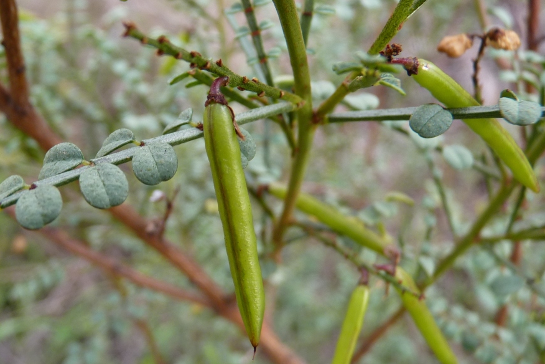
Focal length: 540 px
(1) is the dried brown flower at (455, 45) behind the slender seed pod at (234, 211) depth-wise
Solution: yes
(2) Point (458, 98) nearer to the lens than point (354, 321)?
Solution: yes
(3) How far is point (221, 126) from where the picture was taken in cm? A rough figure will do.
Solution: ~7 cm
(4) Judging from the image, how far is the slender seed pod at (234, 211) from the dried brown flower at (455, 45) in cm? A rough figure will do.
Solution: ~5 cm
